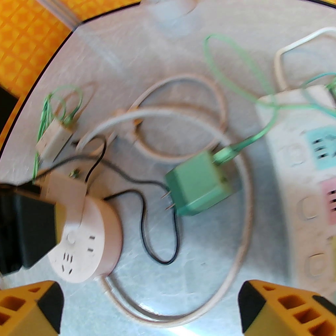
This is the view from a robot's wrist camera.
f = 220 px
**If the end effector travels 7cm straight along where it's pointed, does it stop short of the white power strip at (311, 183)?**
no

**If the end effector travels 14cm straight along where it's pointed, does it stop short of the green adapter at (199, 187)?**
no

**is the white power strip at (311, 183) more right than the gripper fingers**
yes

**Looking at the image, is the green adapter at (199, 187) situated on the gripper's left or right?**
right

